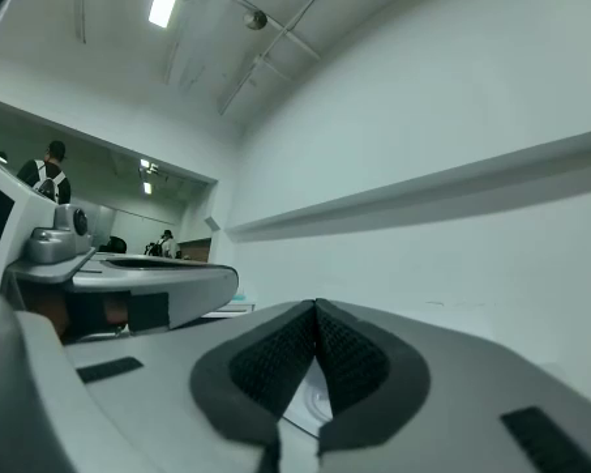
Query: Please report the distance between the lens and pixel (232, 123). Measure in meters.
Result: From where the picture was taken, pixel (232, 123) is about 2.566 m away.
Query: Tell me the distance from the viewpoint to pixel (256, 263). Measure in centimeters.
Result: Looking through the camera, pixel (256, 263) is about 187.5 cm away.
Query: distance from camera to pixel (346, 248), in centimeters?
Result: The range from the camera to pixel (346, 248) is 106.1 cm.
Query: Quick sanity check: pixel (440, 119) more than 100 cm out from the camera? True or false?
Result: false
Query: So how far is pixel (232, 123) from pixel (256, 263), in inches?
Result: The distance of pixel (232, 123) from pixel (256, 263) is about 82.2 in.
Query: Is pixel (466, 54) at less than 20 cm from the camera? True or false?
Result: false
